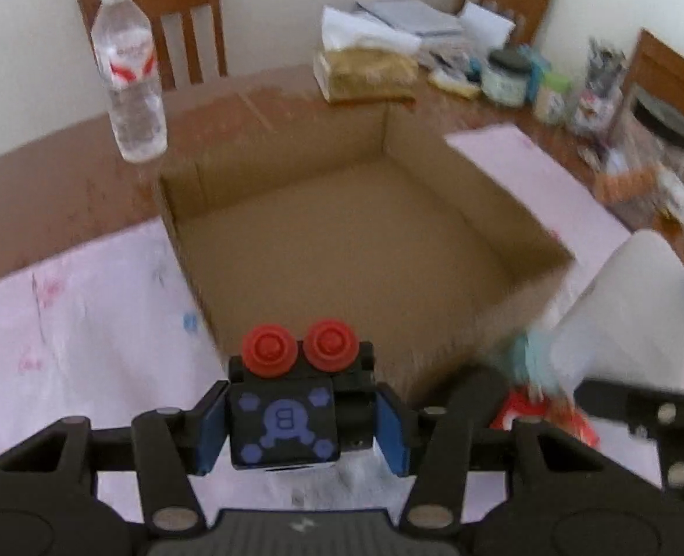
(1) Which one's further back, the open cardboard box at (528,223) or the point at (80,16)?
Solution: The point at (80,16)
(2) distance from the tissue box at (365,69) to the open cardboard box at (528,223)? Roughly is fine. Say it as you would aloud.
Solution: Three hundred thirty-eight millimetres
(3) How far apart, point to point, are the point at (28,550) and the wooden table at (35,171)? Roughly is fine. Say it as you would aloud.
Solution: Five hundred seventy-one millimetres
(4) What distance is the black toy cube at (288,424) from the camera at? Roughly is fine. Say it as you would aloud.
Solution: One hundred thirty millimetres
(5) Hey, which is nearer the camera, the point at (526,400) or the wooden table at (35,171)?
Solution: The point at (526,400)
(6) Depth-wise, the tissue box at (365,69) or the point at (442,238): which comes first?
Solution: The point at (442,238)
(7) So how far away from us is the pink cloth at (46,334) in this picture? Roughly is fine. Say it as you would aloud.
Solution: Two hundred ninety-nine millimetres
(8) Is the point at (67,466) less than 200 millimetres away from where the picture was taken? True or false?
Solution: True
